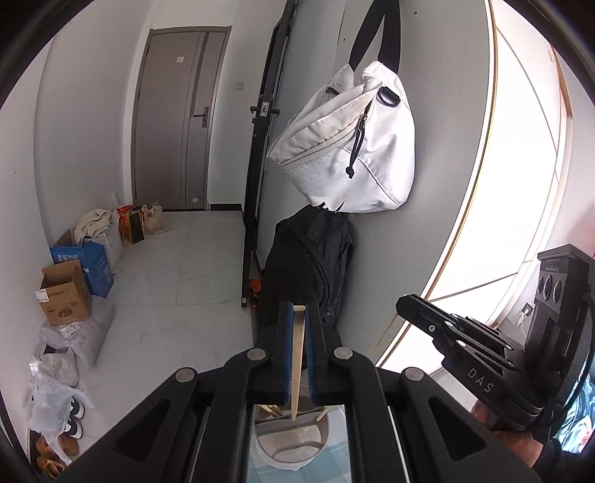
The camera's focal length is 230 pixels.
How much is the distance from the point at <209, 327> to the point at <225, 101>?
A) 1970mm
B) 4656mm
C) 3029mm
A) 1970mm
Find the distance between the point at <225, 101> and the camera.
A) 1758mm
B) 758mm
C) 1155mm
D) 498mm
A) 1758mm
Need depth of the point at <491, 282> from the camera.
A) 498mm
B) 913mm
A) 498mm
